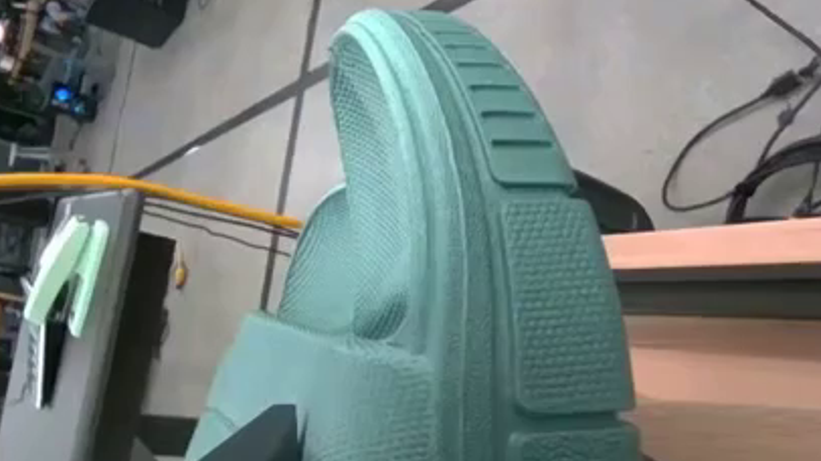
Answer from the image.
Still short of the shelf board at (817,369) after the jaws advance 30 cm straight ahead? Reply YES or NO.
NO
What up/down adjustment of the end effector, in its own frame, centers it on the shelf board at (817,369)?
down by 5.2 cm
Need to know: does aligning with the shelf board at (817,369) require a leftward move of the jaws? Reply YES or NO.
NO
